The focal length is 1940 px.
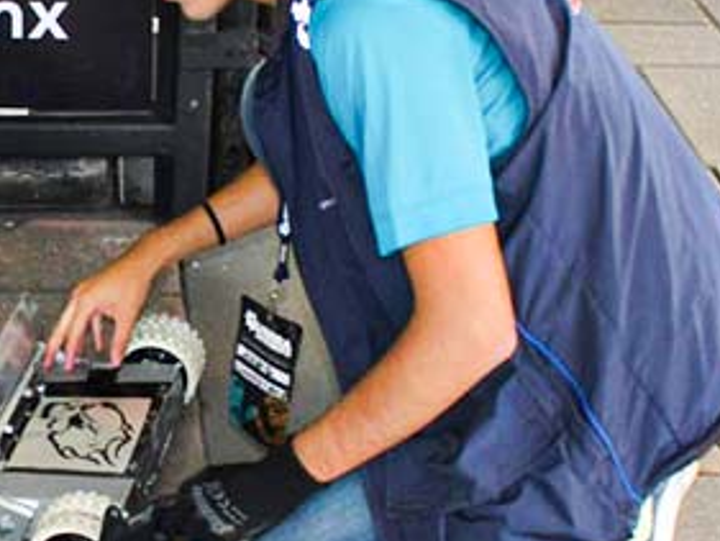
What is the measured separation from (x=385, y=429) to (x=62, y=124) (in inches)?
64.5

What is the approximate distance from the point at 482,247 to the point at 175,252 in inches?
32.3

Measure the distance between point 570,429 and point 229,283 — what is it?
57.4 inches

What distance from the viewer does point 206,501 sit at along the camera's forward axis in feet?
8.98

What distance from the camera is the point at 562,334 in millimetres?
2654

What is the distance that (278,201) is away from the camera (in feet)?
10.5

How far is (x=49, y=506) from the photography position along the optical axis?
3.01 metres

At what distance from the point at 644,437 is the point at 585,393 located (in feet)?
0.37

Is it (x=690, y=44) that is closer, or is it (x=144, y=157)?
(x=144, y=157)

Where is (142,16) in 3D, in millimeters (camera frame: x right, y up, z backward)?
(-441, 518, -3943)

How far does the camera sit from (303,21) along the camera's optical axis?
2.51m

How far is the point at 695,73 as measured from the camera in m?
5.12

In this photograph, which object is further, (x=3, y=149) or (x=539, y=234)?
(x=3, y=149)

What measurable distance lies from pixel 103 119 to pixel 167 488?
0.95 m

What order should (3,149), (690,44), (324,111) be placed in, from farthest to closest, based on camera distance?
(690,44), (3,149), (324,111)

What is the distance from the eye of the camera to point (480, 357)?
2.51 metres

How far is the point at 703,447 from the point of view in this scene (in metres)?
2.79

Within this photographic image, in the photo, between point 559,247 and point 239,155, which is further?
point 239,155

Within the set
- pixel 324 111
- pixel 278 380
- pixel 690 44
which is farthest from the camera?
pixel 690 44

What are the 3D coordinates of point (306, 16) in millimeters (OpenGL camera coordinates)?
(-69, 325, -2504)

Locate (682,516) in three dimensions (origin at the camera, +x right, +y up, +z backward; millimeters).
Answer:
(543, -420, -3464)

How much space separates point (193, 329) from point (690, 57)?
1982 mm

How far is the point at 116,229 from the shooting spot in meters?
4.18
